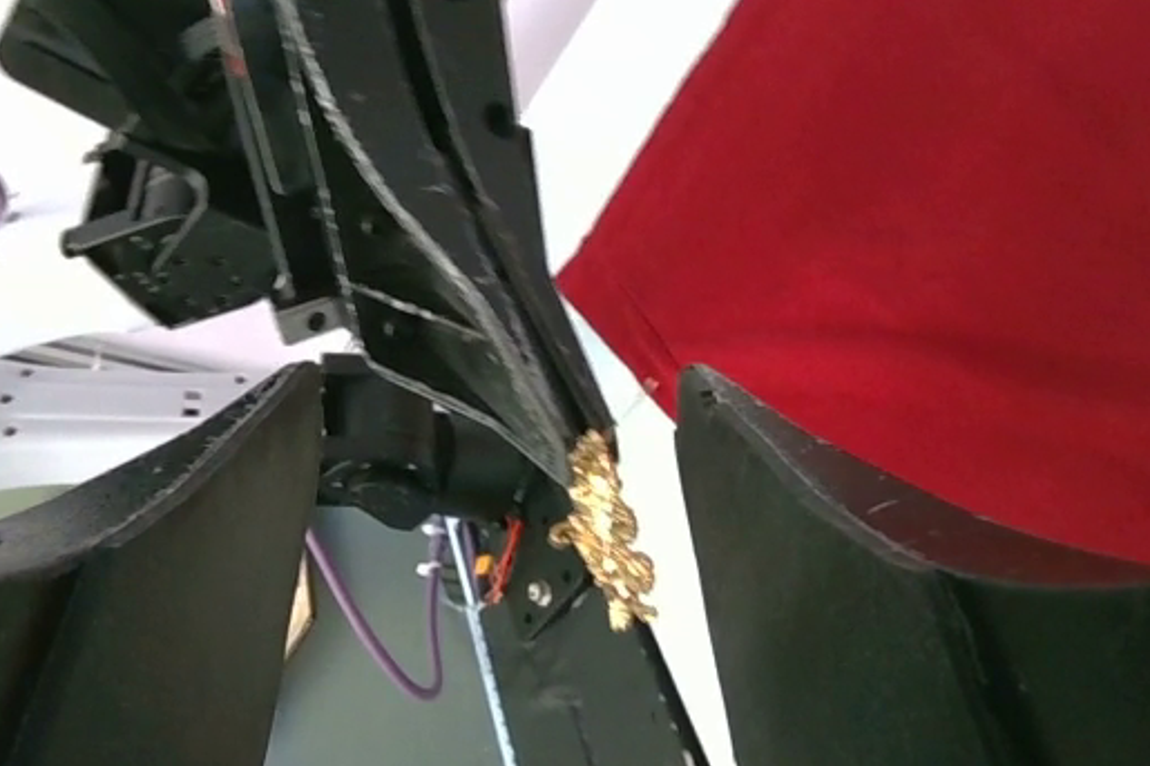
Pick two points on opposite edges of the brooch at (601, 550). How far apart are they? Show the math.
Real span ~ 3.7 cm
Opposite edges: (570, 452), (626, 629)
Span in pixels = sqrt((626 - 570)**2 + (629 - 452)**2) = 186 px
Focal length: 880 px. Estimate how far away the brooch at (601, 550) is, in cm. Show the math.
Distance from the camera = focal length * real span / span in pixels = 880 * 3.7 / 186 = 17.5 cm
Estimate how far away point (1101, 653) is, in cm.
4.8
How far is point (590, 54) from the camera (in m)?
0.655
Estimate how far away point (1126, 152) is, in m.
0.313
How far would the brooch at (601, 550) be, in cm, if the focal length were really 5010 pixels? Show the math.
Distance from the camera = focal length * real span / span in pixels = 5010 * 3.7 / 186 = 99.7 cm
